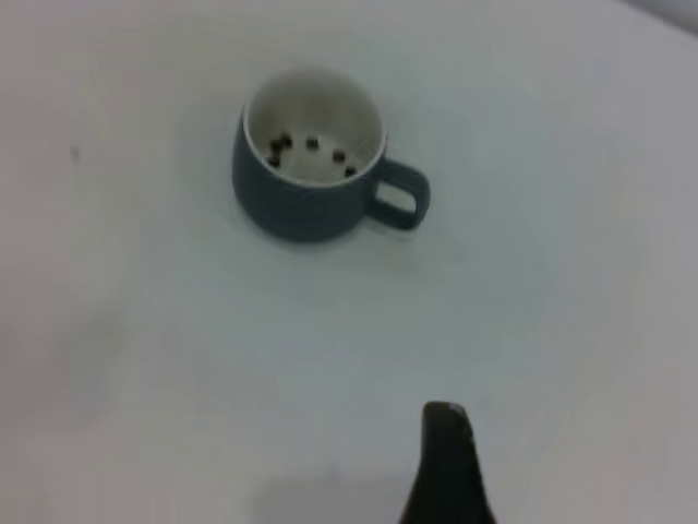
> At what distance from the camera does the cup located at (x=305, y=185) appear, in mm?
Estimated at 371 mm.
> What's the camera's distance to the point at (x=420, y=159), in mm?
Roughly 482 mm.
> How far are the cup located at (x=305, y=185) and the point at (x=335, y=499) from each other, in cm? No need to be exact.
Just about 19 cm.
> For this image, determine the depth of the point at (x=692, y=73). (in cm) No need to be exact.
Its depth is about 55 cm.
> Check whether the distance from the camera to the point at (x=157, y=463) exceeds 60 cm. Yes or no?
No
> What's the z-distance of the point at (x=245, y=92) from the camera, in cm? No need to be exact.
I'd say 48 cm.
